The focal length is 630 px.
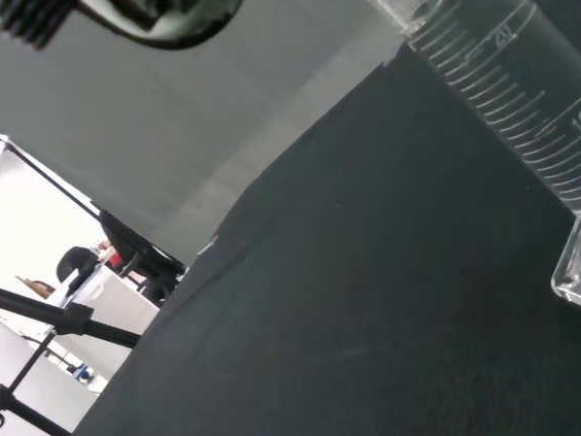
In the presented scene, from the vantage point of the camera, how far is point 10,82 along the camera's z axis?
7.107 feet

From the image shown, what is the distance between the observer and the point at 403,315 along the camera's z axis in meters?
0.26

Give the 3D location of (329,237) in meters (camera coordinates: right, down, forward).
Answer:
(0.026, 0.013, 0.417)

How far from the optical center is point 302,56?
1793mm

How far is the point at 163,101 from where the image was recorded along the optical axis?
2028 millimetres

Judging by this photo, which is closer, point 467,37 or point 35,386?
point 467,37

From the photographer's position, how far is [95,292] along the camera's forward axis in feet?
8.69

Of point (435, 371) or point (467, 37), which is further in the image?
point (435, 371)

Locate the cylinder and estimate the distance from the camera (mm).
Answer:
(525, 97), 147 mm

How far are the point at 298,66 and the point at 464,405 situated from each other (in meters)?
1.71

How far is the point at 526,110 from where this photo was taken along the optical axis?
5.83 inches

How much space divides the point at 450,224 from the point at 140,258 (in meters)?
3.46

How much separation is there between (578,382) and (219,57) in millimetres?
1811

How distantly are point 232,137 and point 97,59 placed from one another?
1.599 feet

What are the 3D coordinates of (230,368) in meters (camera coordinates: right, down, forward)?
(-0.037, 0.093, 0.386)

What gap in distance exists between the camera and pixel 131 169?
2.26m

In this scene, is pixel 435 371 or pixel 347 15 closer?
pixel 435 371

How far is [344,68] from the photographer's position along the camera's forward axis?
1779 millimetres
